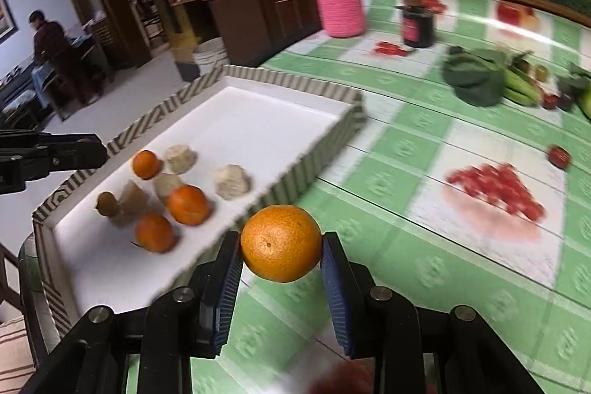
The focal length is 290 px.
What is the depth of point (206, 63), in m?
1.881
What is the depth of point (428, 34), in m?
0.370
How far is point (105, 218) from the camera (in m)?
0.262
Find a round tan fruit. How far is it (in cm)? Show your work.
Pixel: (280, 241)
Endpoints: (241, 243), (321, 243)
Size in pixels = 321 - 241 = 80 px
Physical size ~ 3.1 cm
Depth = focal length * physical size / size in pixels = 290 * 3.1 / 80 = 11.2 cm
